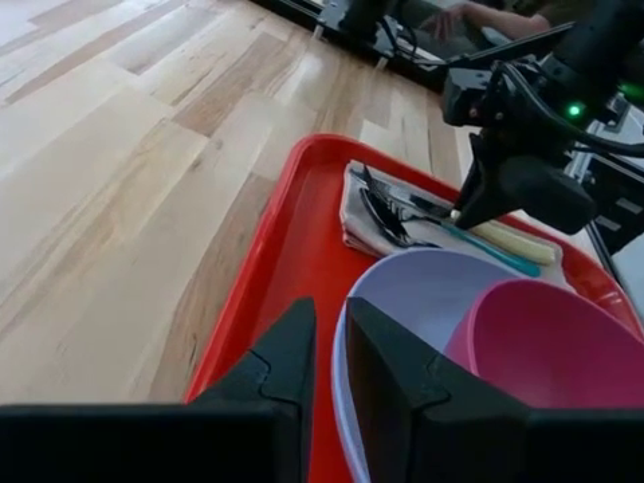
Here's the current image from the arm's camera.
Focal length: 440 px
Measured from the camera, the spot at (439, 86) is 69.5 cm away.
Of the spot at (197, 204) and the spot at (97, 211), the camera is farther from the spot at (197, 204).
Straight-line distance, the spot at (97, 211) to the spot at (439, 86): 57.9 cm.
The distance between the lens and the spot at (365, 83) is 60.8 cm.
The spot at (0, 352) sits 19.7 cm from the camera.
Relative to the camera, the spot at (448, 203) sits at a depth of 44.5 cm.
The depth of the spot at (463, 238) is 41.6 cm.
